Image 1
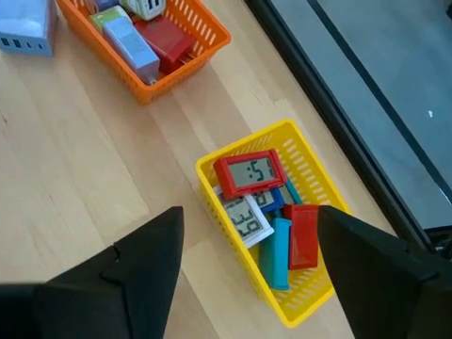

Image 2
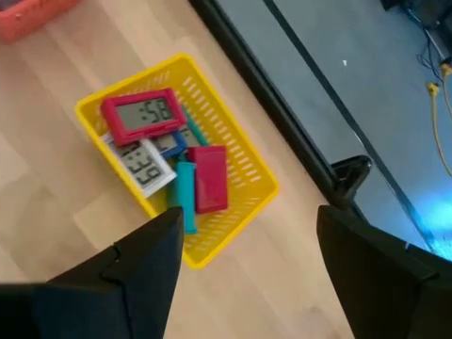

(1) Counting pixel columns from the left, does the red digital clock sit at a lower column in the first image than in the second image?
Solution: no
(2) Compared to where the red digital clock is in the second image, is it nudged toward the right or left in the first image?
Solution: right
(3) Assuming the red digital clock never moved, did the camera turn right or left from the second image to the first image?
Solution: left
